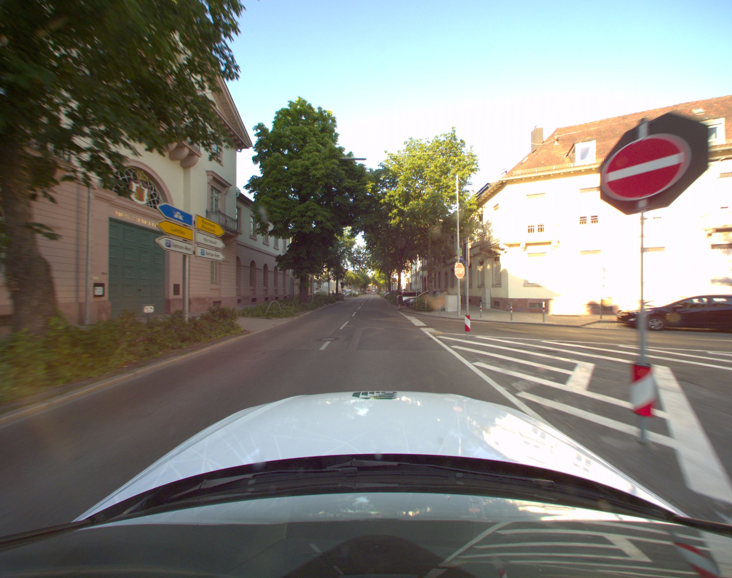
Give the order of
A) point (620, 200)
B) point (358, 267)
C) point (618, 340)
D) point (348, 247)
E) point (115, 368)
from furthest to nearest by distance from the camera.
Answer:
point (358, 267) → point (348, 247) → point (618, 340) → point (115, 368) → point (620, 200)

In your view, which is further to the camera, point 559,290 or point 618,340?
point 559,290

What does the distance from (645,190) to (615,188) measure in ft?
0.78

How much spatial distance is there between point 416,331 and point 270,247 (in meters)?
24.6

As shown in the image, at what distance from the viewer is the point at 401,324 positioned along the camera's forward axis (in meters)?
12.8

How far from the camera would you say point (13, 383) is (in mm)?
4016

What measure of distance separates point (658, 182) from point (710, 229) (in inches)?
703

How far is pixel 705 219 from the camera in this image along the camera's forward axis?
13.7 metres

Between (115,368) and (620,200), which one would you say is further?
(115,368)

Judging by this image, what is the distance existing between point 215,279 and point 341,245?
18190 mm

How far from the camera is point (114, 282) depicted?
40.5ft

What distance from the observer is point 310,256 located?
69.6ft

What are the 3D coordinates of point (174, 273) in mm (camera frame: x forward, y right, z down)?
(15697, -11262, -765)

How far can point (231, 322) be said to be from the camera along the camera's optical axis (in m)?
10.4

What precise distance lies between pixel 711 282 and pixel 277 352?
68.3ft

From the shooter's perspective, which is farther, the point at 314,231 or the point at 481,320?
the point at 314,231

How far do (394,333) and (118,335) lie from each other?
304 inches

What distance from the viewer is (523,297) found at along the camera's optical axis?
56.1 ft

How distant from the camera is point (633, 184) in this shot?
2788mm

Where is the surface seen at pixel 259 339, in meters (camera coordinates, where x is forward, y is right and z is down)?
(9.12, -3.73, 1.70)

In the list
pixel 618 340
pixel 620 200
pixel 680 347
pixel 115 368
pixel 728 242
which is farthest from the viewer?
pixel 728 242

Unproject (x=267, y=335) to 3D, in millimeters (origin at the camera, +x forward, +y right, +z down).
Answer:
(10082, -3814, 1753)

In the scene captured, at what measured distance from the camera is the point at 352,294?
67757 millimetres
